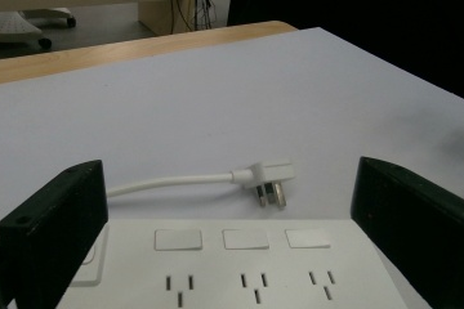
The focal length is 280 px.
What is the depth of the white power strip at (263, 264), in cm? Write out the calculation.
Physical size ≈ 18.6 cm
Edge pixels: (88, 264), (382, 264)
Size in the image = 382 - 88 = 294 px
Depth = focal length · physical size / size in the image = 280 · 18.6 / 294 = 17.7 cm
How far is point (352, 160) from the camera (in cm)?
29.4
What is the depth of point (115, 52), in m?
0.42
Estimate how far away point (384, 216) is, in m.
0.08
